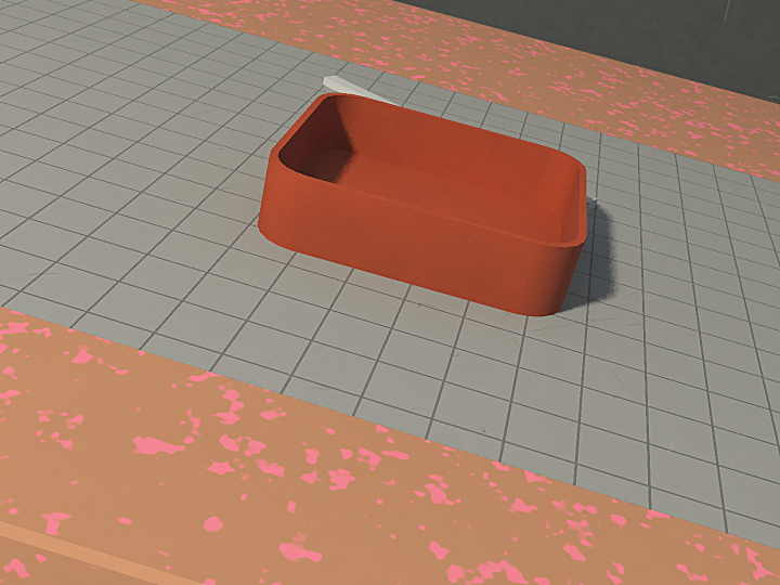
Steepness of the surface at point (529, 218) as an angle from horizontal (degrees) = 0
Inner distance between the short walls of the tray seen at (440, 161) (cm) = 11
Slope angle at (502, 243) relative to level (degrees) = 90
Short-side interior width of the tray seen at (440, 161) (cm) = 10
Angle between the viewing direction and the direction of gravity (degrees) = 62
